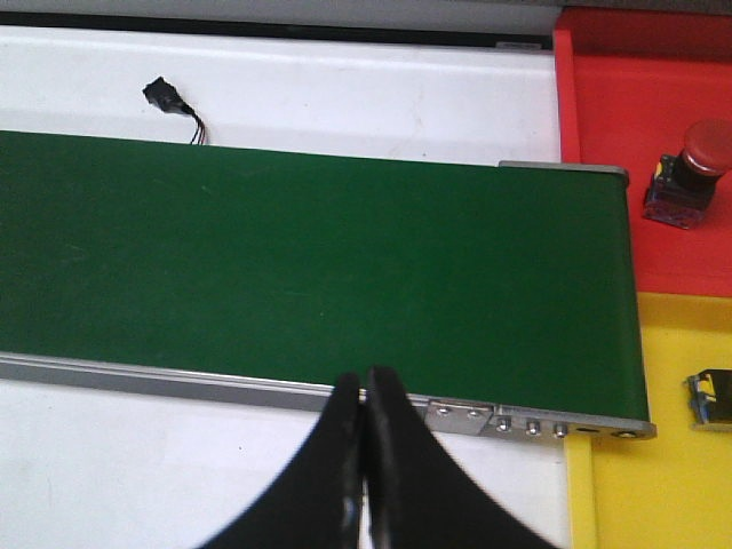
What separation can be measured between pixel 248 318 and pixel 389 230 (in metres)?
0.096

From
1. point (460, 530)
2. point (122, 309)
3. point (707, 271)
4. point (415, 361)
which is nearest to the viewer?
point (460, 530)

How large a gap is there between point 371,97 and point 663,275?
10.20 inches

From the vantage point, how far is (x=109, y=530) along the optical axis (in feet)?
1.088

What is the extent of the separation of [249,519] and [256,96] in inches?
17.69

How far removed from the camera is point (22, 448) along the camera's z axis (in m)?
0.354

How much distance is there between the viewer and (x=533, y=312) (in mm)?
309

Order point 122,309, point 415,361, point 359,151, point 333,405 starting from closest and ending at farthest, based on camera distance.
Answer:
point 333,405, point 415,361, point 122,309, point 359,151

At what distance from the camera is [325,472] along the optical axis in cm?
7.7

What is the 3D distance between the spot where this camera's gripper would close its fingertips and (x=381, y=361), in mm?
185

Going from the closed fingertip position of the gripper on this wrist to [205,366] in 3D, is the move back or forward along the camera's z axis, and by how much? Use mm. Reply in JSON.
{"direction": "forward", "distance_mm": 186}

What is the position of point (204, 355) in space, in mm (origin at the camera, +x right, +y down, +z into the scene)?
(-85, 51, 306)

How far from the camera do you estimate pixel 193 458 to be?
34.7cm

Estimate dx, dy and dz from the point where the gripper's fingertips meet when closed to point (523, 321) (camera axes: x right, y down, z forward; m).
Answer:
(0.085, 0.001, 0.190)

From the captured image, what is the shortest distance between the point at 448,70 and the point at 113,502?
40.3 cm

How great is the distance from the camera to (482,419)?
0.298 m

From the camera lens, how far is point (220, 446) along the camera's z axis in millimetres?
350

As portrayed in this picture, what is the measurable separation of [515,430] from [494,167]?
0.528 feet

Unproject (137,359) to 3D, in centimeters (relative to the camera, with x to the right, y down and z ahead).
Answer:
(-12.1, 5.3, 30.7)

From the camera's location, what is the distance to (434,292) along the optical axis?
12.49 inches

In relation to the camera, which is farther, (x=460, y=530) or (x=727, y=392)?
(x=727, y=392)

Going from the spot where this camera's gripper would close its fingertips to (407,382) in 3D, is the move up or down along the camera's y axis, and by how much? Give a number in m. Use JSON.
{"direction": "down", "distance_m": 0.032}

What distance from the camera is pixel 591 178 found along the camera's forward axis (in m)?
0.344

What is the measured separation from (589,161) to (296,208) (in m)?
0.232

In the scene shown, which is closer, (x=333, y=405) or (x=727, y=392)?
(x=333, y=405)

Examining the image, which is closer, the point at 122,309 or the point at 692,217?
the point at 122,309

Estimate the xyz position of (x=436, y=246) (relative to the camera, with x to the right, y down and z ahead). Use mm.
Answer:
(44, -9, 330)
